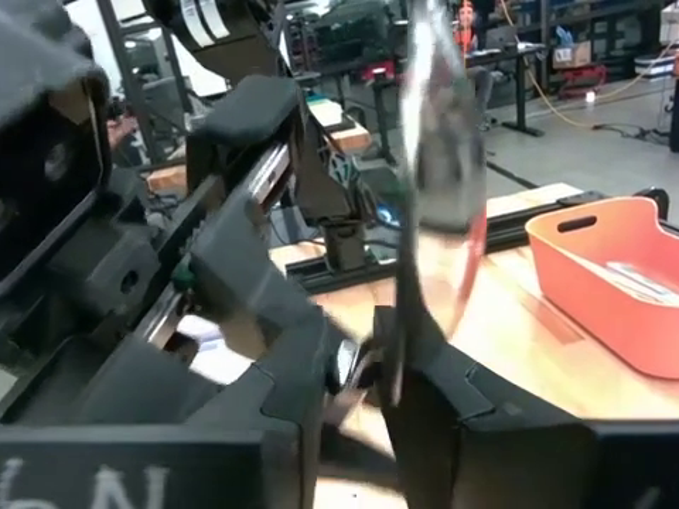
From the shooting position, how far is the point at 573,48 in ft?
14.816

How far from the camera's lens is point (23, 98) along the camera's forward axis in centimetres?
8.6

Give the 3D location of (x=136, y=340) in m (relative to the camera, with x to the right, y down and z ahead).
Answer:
(-0.047, 0.020, 0.105)

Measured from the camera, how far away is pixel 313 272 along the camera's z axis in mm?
638

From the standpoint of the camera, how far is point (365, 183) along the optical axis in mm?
591

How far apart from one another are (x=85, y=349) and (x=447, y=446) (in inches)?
3.62

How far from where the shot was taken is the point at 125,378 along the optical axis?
0.329 feet

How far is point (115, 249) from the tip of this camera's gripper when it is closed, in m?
0.070

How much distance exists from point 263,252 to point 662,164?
3.669 metres

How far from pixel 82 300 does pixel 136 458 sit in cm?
9.6

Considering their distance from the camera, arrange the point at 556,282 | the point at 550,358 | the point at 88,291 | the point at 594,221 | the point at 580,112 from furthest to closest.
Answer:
the point at 580,112 > the point at 594,221 > the point at 556,282 > the point at 550,358 > the point at 88,291

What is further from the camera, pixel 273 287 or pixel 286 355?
pixel 273 287

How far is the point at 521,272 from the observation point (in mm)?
568

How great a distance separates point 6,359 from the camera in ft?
0.370

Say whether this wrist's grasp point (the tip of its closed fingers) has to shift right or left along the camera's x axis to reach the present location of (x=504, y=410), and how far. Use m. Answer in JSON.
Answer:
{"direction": "right", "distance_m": 0.018}

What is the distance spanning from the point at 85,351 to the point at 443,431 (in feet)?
0.297

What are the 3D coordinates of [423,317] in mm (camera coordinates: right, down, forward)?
(12, 9, 69)

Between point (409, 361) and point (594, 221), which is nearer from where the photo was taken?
point (409, 361)

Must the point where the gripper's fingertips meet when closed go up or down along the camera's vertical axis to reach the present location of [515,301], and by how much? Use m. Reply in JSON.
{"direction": "down", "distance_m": 0.034}

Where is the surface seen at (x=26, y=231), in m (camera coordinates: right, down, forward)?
(-0.077, -0.006, 0.108)

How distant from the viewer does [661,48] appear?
450.5 centimetres

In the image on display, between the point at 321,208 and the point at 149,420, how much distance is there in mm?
468

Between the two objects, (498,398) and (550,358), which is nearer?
(498,398)

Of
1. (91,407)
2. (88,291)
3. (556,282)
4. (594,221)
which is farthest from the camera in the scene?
(594,221)

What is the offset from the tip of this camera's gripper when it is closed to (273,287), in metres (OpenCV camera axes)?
(-0.023, -0.008, 0.018)

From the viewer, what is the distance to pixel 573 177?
3.160 m

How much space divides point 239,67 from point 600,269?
43.3 cm
